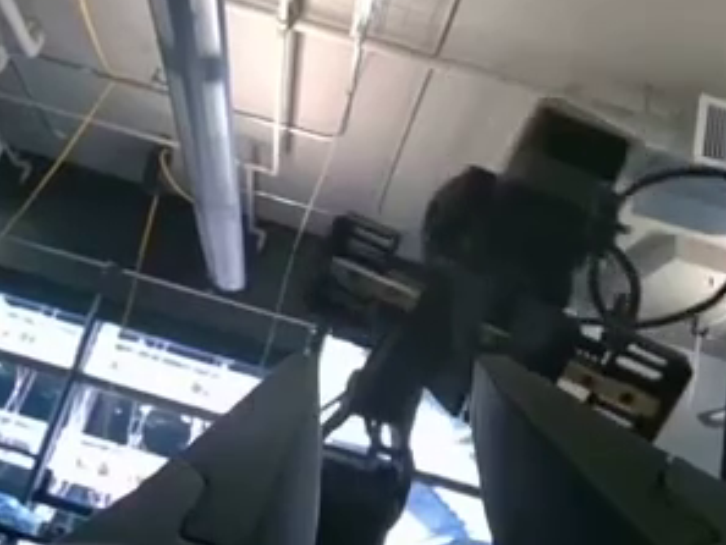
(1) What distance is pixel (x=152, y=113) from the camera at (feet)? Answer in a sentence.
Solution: Judging by eye, pixel (x=152, y=113) is 11.1 feet from the camera.
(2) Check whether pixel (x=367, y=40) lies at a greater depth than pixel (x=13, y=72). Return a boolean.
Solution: false
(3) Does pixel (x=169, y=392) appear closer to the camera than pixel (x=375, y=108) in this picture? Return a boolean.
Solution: false
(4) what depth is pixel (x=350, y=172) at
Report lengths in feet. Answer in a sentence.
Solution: The distance from the camera to pixel (x=350, y=172) is 11.3 feet.
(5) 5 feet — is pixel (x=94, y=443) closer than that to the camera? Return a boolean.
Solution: false
